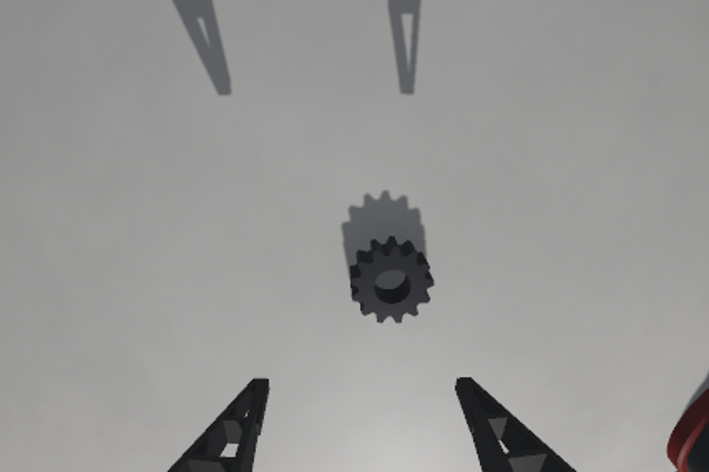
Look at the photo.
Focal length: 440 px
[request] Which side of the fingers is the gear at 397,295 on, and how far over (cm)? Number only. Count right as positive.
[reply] +1.8
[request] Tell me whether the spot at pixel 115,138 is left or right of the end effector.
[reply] left
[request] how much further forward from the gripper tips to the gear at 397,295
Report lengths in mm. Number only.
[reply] 58
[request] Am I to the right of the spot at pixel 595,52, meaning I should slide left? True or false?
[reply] False.
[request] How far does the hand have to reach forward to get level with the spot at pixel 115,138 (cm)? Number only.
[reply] 6.5
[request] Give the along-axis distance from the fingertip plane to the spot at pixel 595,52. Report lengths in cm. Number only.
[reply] 6.7
